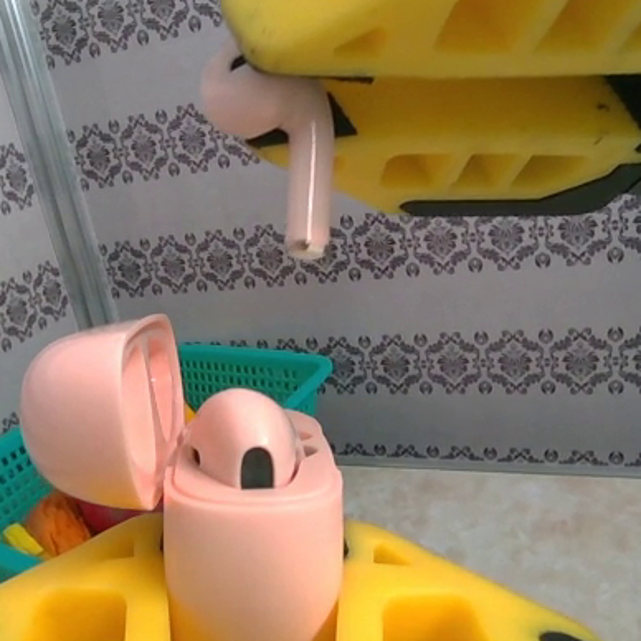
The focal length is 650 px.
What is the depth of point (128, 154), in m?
0.714
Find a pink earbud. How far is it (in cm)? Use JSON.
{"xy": [303, 170], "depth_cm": 8.9}
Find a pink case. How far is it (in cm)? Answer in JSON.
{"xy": [253, 584], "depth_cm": 6.4}
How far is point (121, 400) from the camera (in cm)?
7.3
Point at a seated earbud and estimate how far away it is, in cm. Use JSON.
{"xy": [245, 455], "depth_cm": 6.8}
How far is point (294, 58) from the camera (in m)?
0.079
